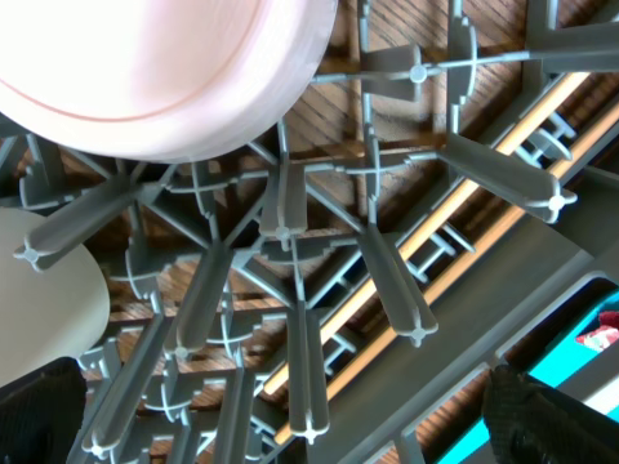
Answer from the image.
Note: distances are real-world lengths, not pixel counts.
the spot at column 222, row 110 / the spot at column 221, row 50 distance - 14 mm.
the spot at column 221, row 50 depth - 98 mm.
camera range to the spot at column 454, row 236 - 196 mm.
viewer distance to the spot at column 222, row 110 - 104 mm.
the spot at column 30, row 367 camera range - 138 mm.
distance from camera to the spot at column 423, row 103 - 193 mm.
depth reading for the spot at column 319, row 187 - 196 mm.
